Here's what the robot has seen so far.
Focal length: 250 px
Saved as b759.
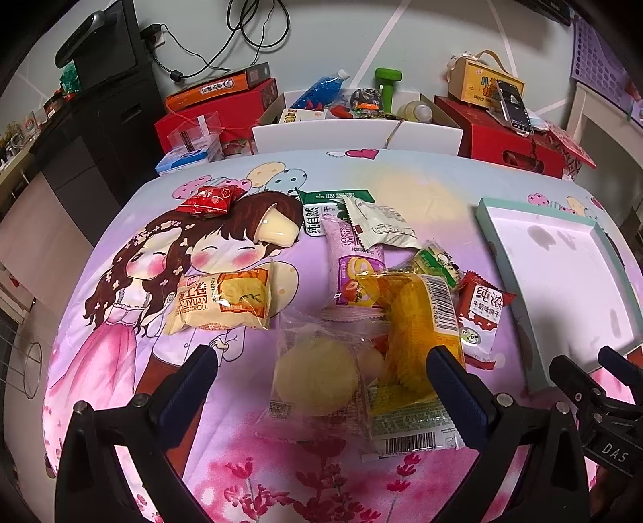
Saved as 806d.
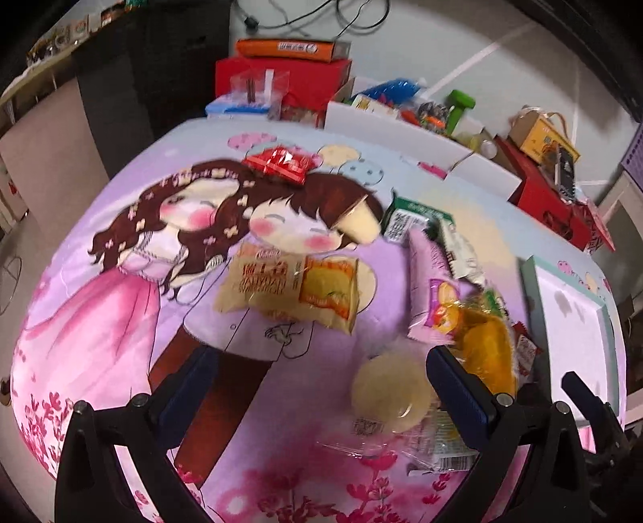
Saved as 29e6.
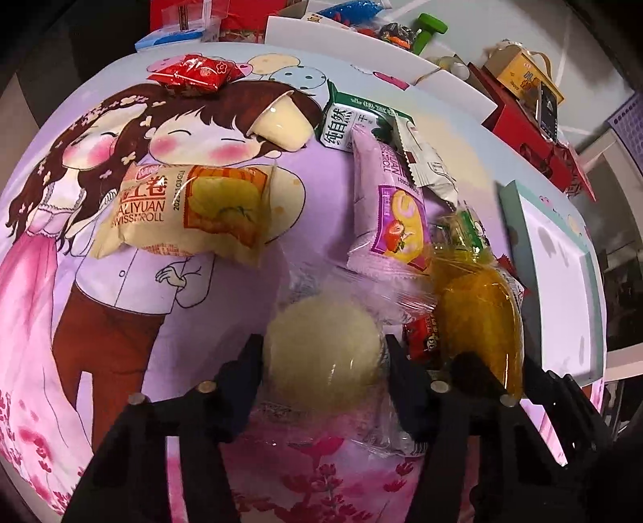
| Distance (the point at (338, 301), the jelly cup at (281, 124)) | 12.8 centimetres |
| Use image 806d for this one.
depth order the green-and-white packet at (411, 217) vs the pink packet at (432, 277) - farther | the green-and-white packet |
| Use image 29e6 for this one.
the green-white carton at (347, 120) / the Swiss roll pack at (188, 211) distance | 12.7 centimetres |
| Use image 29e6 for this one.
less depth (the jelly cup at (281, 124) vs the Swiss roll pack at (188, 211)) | the Swiss roll pack |
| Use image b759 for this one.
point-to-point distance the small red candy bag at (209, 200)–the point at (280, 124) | 23.4 centimetres |
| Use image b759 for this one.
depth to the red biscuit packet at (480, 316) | 17.0 centimetres |
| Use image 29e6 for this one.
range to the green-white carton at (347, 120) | 15.3 centimetres |
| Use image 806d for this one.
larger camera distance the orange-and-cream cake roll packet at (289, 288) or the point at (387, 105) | the point at (387, 105) |
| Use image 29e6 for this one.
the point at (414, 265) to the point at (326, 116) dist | 12.4 centimetres |
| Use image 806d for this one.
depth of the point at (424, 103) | 49.9 centimetres |
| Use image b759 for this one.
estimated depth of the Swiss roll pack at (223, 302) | 19.1 centimetres |
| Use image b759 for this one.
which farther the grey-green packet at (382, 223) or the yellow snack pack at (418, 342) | the grey-green packet |
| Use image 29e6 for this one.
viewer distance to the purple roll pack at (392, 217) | 12.3 centimetres |
